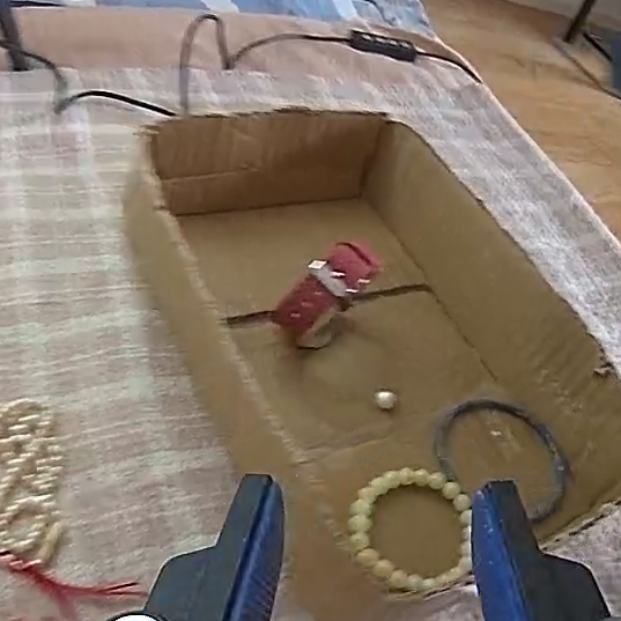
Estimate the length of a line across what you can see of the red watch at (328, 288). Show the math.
Actual size ≈ 5.3 cm
Opposite edges: (291, 337), (362, 246)
Size in the image = sqrt((362 - 291)^2 + (337 - 246)^2) = 115 px
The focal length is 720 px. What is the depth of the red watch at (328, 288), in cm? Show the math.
Distance = focal length * actual size / size in the image = 720 * 5.3 / 115 = 33.2 cm
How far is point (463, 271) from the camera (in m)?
0.400
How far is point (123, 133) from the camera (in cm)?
42.4
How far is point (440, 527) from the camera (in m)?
0.304
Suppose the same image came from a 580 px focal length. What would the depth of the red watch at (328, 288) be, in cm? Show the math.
Distance = focal length * actual size / size in the image = 580 * 5.3 / 115 = 26.7 cm
